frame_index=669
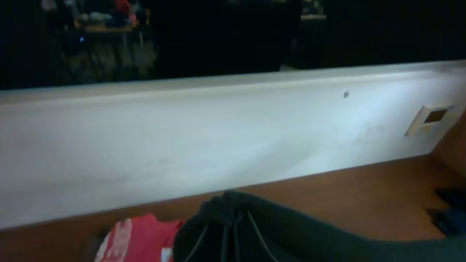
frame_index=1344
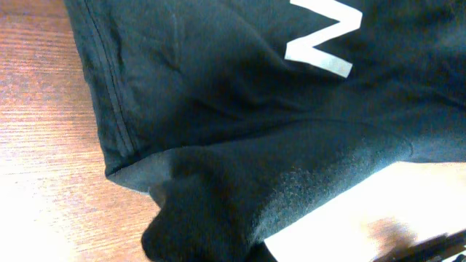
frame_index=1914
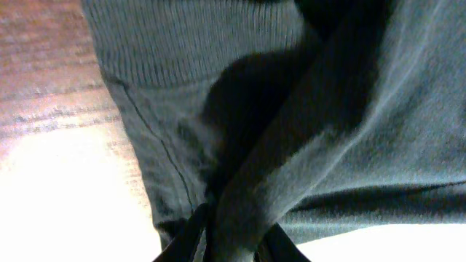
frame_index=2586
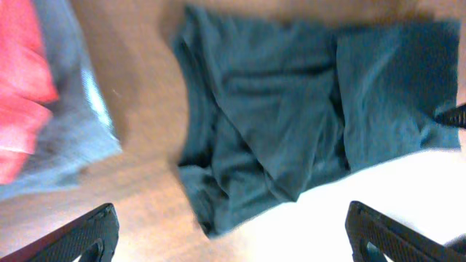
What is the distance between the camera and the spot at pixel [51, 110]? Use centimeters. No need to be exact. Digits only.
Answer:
23
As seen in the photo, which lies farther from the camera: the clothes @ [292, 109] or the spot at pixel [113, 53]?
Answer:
clothes @ [292, 109]
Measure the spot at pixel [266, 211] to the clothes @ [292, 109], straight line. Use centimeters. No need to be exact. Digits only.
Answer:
15
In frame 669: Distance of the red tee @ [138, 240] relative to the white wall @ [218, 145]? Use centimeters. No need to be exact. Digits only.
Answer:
31
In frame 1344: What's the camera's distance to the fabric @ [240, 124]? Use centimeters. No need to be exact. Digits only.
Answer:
20
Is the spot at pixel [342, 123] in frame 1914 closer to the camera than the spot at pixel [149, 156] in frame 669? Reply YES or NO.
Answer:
YES.
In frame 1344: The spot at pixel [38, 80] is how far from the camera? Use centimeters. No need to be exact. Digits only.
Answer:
15
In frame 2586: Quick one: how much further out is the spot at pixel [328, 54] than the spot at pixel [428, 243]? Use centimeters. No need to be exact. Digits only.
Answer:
28
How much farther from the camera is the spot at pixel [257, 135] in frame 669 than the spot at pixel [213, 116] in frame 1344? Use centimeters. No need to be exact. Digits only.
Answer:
49
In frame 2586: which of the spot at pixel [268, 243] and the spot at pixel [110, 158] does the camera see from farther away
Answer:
spot at pixel [268, 243]
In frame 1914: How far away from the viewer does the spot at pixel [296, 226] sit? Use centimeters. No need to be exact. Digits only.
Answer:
11
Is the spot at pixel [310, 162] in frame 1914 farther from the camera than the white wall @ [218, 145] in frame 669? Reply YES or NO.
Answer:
NO.
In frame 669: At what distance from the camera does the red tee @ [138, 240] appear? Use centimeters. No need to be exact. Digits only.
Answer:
58
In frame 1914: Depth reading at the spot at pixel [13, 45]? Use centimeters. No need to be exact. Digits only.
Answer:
6
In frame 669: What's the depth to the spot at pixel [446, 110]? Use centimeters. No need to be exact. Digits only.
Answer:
84
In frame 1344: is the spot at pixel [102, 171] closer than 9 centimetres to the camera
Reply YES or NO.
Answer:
NO.
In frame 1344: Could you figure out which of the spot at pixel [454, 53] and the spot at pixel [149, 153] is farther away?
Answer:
spot at pixel [454, 53]
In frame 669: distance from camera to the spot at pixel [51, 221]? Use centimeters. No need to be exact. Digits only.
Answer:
68
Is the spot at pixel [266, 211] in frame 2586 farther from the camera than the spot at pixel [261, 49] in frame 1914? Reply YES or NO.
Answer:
YES.
